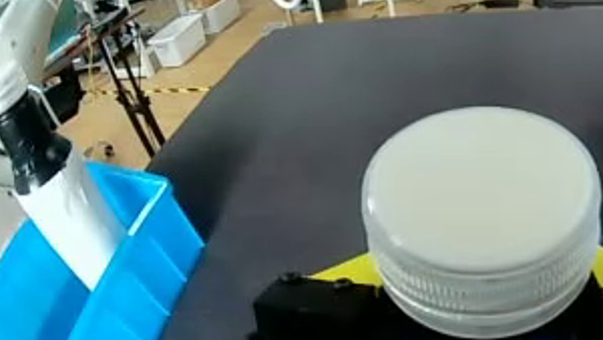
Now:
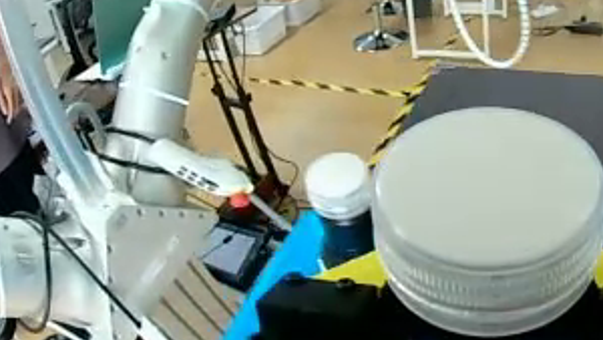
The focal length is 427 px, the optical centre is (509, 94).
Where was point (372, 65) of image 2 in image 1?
hidden
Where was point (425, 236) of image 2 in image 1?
on the gripper
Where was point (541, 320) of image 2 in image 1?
on the gripper
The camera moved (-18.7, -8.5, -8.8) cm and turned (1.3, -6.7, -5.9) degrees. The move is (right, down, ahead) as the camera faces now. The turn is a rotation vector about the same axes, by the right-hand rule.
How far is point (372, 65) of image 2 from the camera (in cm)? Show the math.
Same point in image 1: hidden, so can't triangulate
Depth: about 238.2 cm
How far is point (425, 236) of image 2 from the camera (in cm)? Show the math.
Same point in image 1: it moves with the camera, so can't triangulate
Depth: about 6.5 cm
